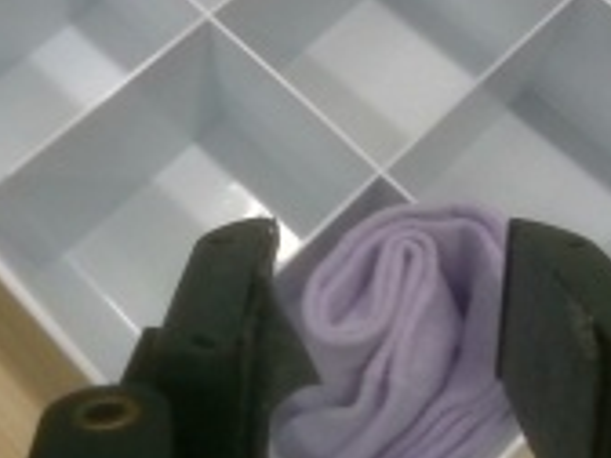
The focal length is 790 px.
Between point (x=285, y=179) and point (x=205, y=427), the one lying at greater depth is point (x=285, y=179).
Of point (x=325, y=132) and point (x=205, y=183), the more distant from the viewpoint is point (x=205, y=183).
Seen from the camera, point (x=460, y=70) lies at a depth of two hundred sixty-one millimetres.
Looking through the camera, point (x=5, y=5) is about two hundred forty-two millimetres away.
